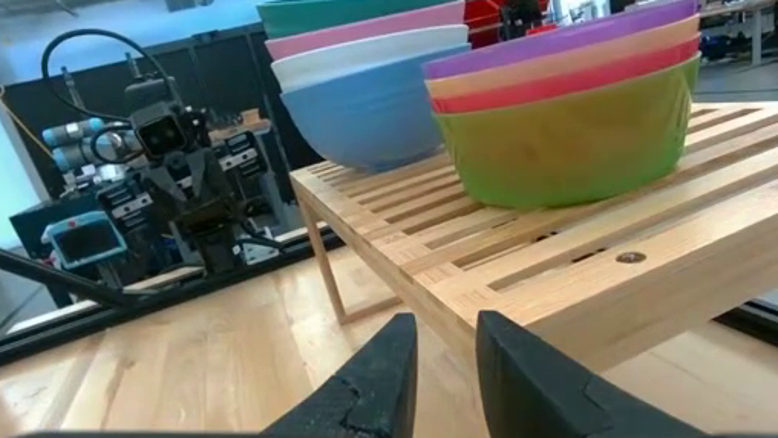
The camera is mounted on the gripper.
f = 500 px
What horizontal-and-vertical displacement aligns the gripper with the white bowl located at (330,62)?
Answer:
2.1 inches to the left; 2.2 inches up.
What horizontal-and-vertical displacement aligns the gripper with the green bowl located at (565,150)?
Answer:
2.2 inches to the right; 0.9 inches up.
What horizontal-and-vertical displacement aligns the gripper with the blue bowl located at (360,114)?
Answer:
1.3 inches to the left; 0.9 inches up.
What horizontal-and-vertical displacement aligns the gripper with the purple bowl located at (630,22)?
Answer:
2.8 inches to the right; 2.7 inches up.
What horizontal-and-vertical displacement aligns the gripper with the red bowl located at (605,74)?
Answer:
2.5 inches to the right; 2.0 inches up.
what is distance of the green bowl located at (565,150) to the camera
Answer:
About 7.5 inches.
Tell me how much farther the gripper must advance to line up with the purple bowl located at (630,22).
Answer:
About 3.7 inches.
